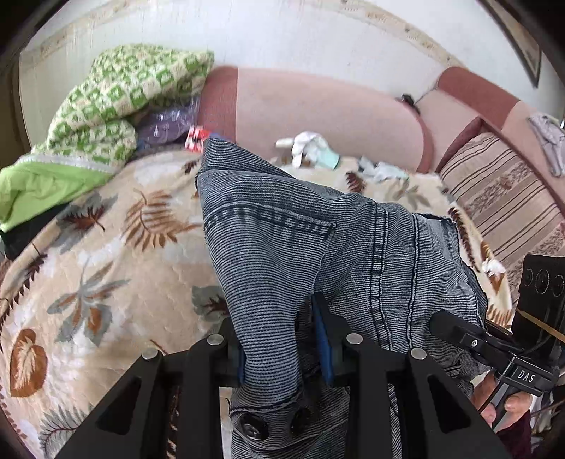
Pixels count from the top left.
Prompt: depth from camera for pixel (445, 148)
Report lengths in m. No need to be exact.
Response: I'd say 0.61 m.

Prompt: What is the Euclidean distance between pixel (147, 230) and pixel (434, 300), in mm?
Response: Best guess: 378 mm.

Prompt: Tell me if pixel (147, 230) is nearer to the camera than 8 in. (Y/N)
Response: N

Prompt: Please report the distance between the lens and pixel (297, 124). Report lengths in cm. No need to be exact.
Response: Close to 48 cm.

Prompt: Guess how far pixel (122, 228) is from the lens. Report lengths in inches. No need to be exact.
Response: Maybe 12 in.

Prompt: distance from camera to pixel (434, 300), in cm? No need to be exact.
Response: Looks like 12 cm.

